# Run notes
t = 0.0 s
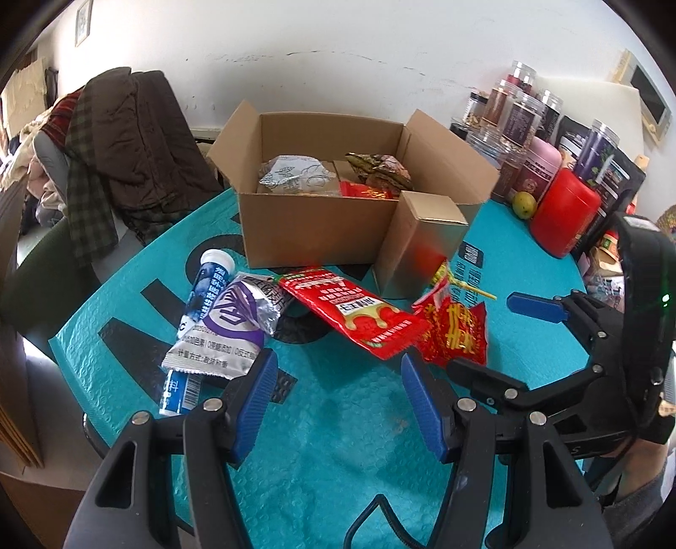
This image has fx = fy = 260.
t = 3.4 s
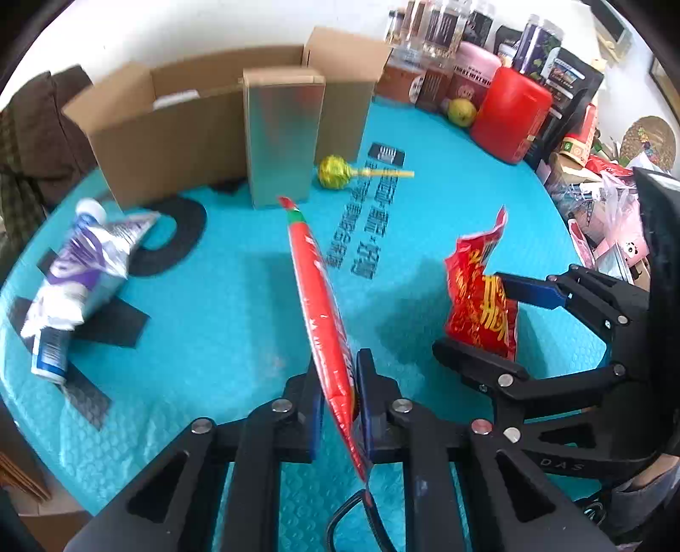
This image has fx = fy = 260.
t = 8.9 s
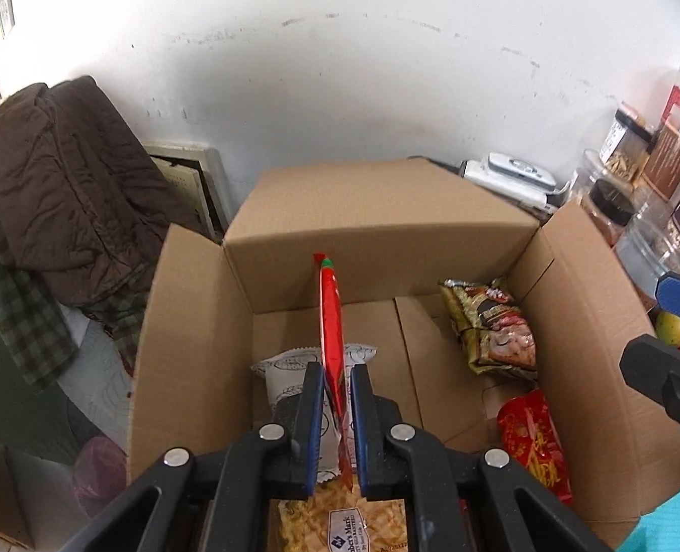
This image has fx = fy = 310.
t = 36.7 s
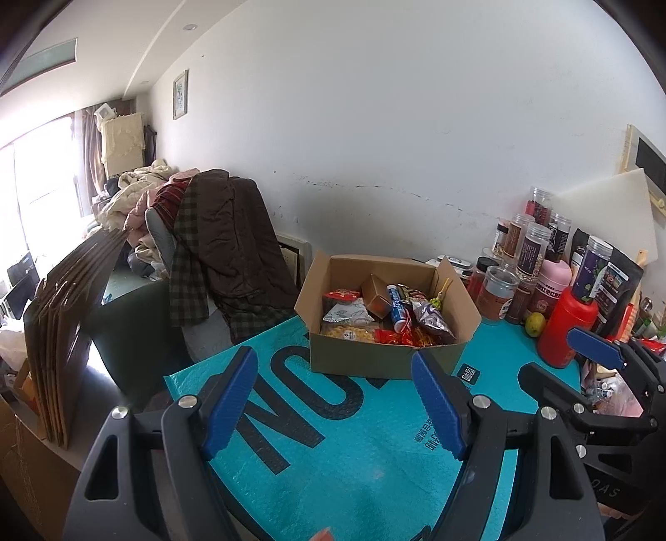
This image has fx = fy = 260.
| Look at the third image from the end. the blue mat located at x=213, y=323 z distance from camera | 13.7 cm |
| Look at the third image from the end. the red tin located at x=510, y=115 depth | 25.6 cm |
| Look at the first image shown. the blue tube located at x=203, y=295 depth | 18.4 cm |
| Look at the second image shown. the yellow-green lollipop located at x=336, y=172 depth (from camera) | 19.1 cm |
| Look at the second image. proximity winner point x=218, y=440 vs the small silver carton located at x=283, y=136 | Point x=218, y=440 |
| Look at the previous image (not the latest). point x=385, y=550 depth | 11.9 cm |
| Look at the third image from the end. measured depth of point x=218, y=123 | 14.4 cm |
